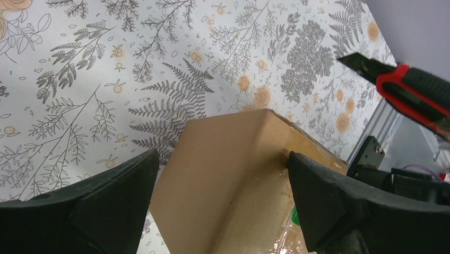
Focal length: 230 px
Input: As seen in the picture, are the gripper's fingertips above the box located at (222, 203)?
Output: yes
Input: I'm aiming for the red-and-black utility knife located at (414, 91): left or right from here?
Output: right
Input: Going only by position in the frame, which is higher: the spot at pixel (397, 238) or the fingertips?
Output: the fingertips
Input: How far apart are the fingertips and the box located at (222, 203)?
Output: 0.029 m
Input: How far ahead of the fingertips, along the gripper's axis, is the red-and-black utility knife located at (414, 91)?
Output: 0.026 m
